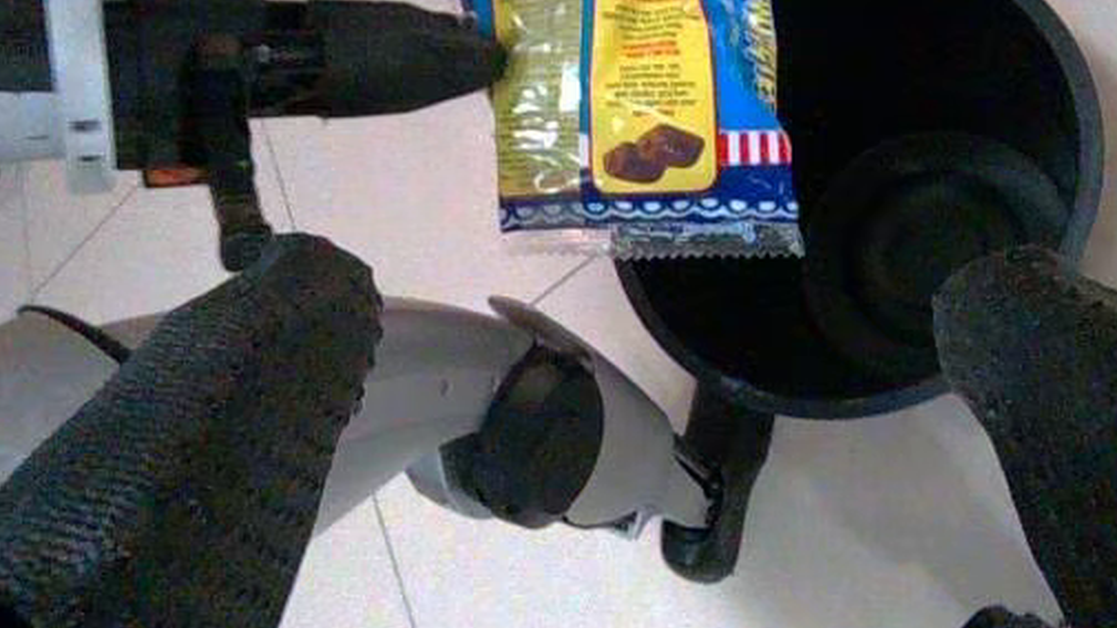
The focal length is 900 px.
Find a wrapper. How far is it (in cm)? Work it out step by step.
Position in the image: (627, 7)
Opposite edges: (485, 32), (771, 2)
Apparent size = √((771 - 485)² + (32 - 2)²) = 288 px
Real size ≈ 9.0 cm
Depth = focal length · real size / apparent size = 900 · 9.0 / 288 = 28.1 cm
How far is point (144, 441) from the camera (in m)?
0.064
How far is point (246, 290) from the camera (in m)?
0.083
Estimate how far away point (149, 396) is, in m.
0.068
